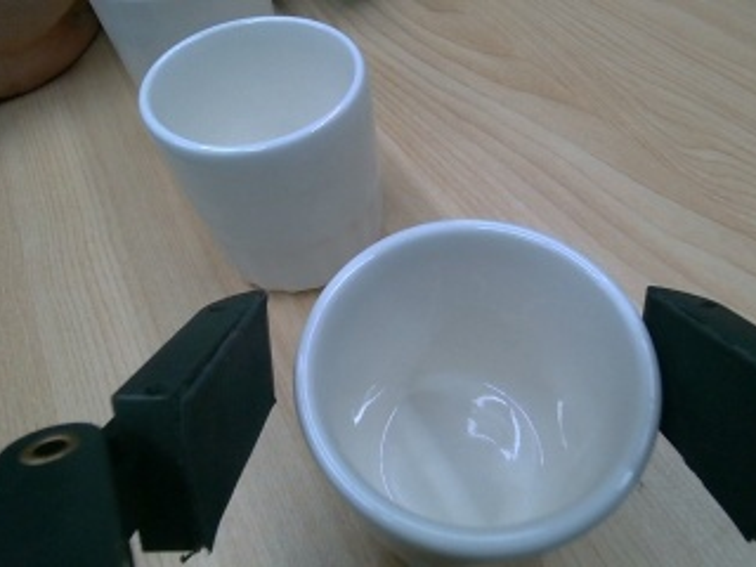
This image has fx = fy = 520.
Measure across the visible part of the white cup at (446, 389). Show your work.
Real size ≈ 5.9 cm
Edges: (294, 389), (657, 389)
Size in the image = 657 - 294 = 363 px
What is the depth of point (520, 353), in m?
0.121
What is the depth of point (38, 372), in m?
0.168
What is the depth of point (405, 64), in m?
0.256
